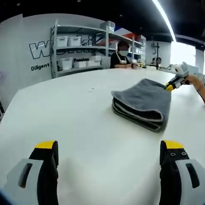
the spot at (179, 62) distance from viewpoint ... 345.0 centimetres
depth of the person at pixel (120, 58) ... 153.3 centimetres
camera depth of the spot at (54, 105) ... 29.9 centimetres
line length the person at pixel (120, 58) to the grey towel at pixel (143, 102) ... 155.3 centimetres
